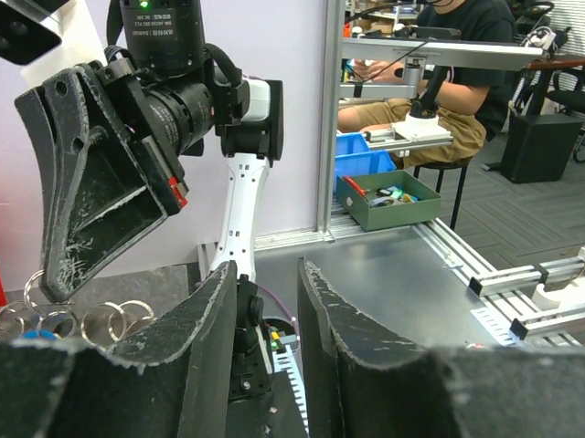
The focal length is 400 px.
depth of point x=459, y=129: 154 centimeters
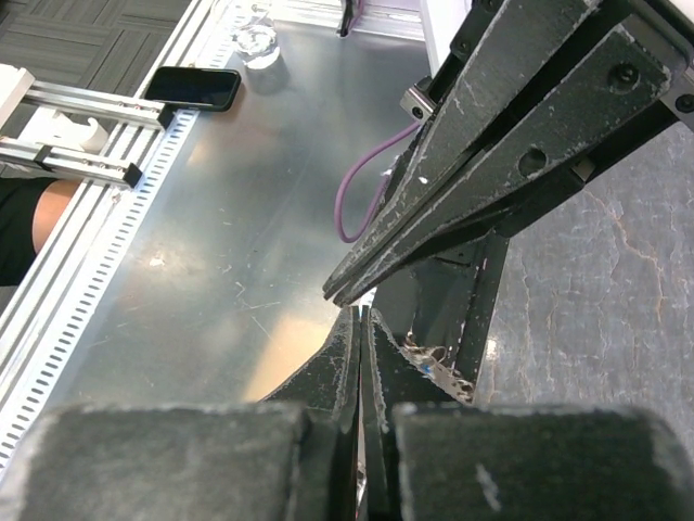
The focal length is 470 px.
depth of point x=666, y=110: 14 centimeters
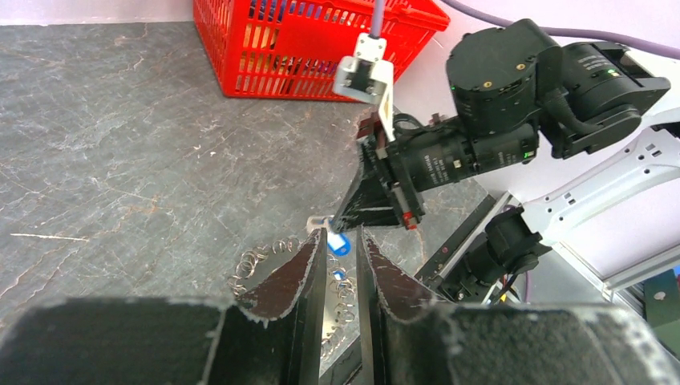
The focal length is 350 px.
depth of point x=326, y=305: 46 centimeters
